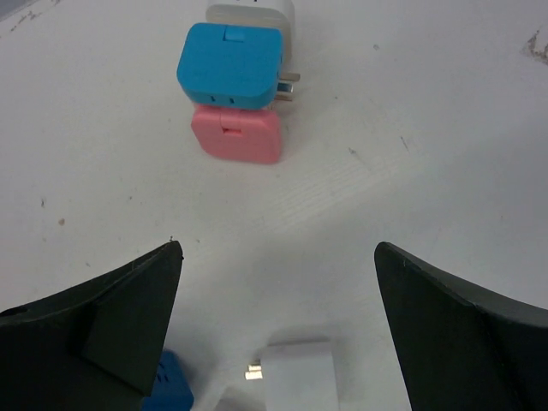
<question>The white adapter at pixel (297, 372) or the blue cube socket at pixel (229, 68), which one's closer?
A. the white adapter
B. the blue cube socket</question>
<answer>B. the blue cube socket</answer>
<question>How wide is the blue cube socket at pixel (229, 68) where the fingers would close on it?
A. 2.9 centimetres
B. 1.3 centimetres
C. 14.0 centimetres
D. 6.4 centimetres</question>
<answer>D. 6.4 centimetres</answer>
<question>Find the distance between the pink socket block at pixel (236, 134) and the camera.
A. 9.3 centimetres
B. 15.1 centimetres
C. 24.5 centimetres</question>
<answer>C. 24.5 centimetres</answer>
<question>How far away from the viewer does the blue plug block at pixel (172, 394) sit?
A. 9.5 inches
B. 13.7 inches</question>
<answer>A. 9.5 inches</answer>
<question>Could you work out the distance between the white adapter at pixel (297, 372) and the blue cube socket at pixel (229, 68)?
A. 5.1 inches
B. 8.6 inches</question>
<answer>B. 8.6 inches</answer>
